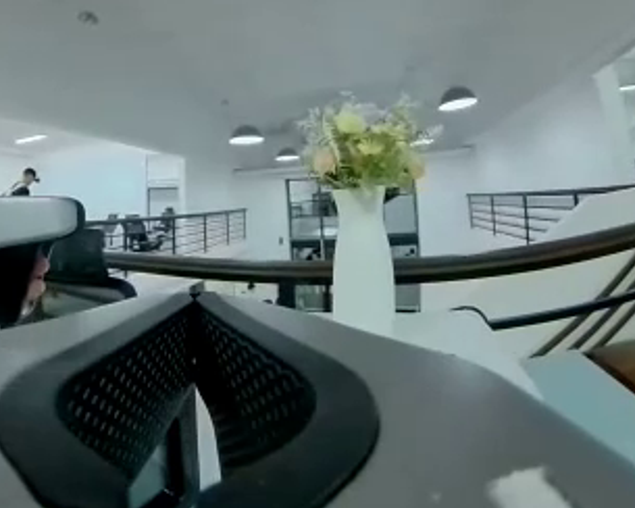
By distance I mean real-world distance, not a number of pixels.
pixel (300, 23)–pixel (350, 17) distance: 0.63 meters
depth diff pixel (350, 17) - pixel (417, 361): 3.11 meters
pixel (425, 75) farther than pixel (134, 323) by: 4.69 meters
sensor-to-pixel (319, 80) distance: 4.55 meters
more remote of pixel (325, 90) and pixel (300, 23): pixel (325, 90)
